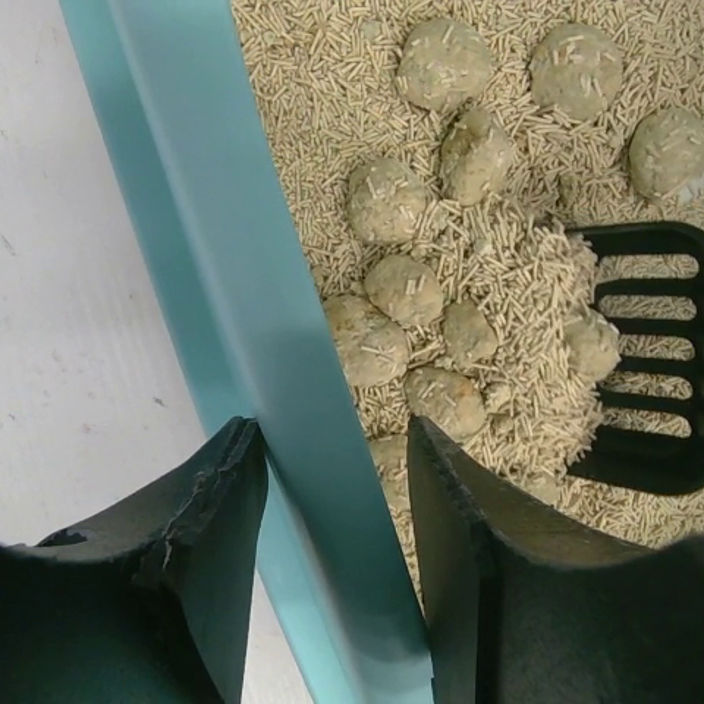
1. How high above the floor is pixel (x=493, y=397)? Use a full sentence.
Pixel (x=493, y=397) is 31 mm above the floor.
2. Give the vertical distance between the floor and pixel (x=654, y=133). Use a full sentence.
Measured up from the floor, pixel (x=654, y=133) is at 20 mm.
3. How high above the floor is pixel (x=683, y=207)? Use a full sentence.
Pixel (x=683, y=207) is 21 mm above the floor.
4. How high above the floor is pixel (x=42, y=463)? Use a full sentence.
Measured up from the floor, pixel (x=42, y=463) is at 0 mm.
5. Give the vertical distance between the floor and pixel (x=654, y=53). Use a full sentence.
Relative to the floor, the height of pixel (x=654, y=53) is 17 mm.
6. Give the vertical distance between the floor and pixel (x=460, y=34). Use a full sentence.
Measured up from the floor, pixel (x=460, y=34) is at 28 mm.
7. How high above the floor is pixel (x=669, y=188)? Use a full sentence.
Relative to the floor, the height of pixel (x=669, y=188) is 21 mm.
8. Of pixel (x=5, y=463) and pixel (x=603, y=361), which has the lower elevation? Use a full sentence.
Of pixel (x=5, y=463) and pixel (x=603, y=361), pixel (x=5, y=463) is lower.
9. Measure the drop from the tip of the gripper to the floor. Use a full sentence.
To bring its tips level with the floor, the hand must descend 111 mm.
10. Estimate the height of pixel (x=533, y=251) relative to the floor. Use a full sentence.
Relative to the floor, the height of pixel (x=533, y=251) is 31 mm.
